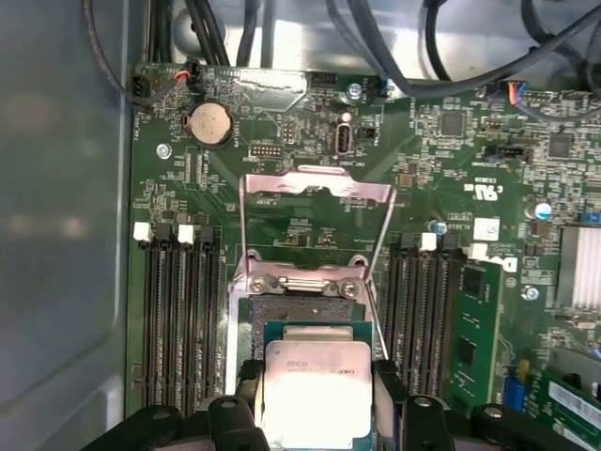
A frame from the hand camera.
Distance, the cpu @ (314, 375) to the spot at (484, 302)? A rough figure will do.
That's roughly 3 inches.
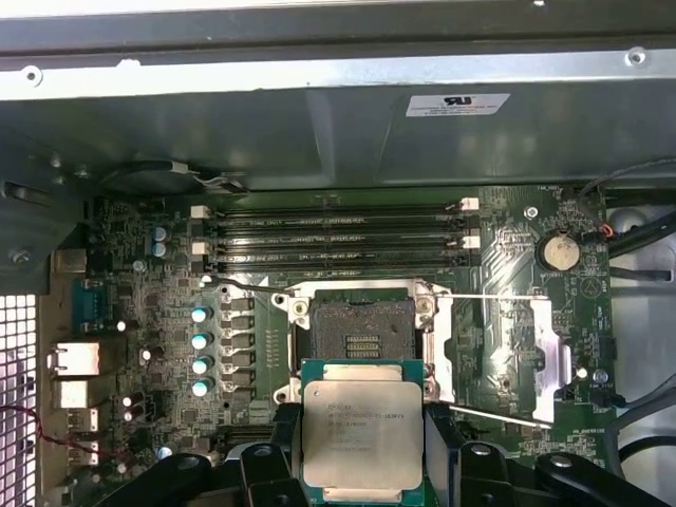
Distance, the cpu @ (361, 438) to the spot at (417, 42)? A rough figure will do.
That's roughly 5 inches.
